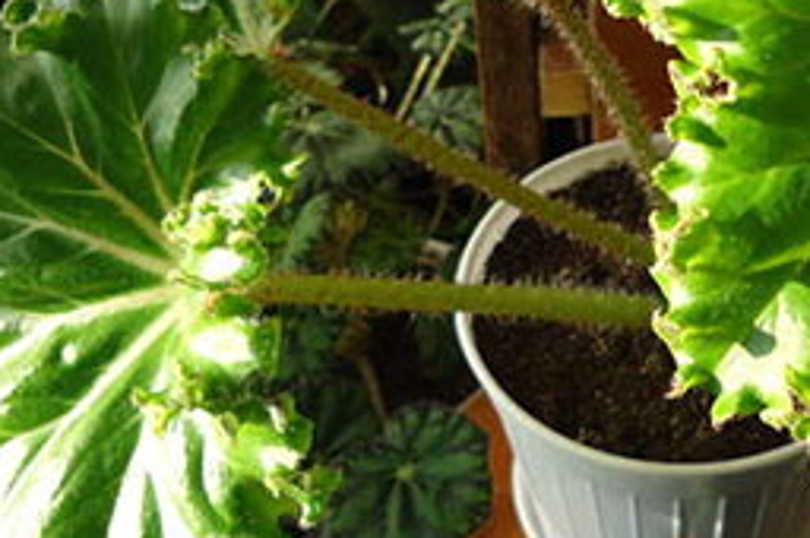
- The ribbed white pot seen at x=653, y=507 is how far from the camera?
- 0.575 meters
- Looking at this photo, what's the depth of the plant stem seen at x=457, y=299?
- 0.547 meters
- So is the spot at x=181, y=498 further from the camera than 0.19 meters, would you say?
- yes
- Please tell me the depth of the spot at x=162, y=479 as seen from the camera.
- 0.487 meters
- Tell me the distance between the spot at x=403, y=511 and the plant stem seen at x=457, y=299.
- 0.166 meters
- Please report the distance between the lens and the spot at x=403, y=511.
- 0.677 meters
- From this vantage point, how far off is the spot at x=162, y=479?
- 0.487 meters
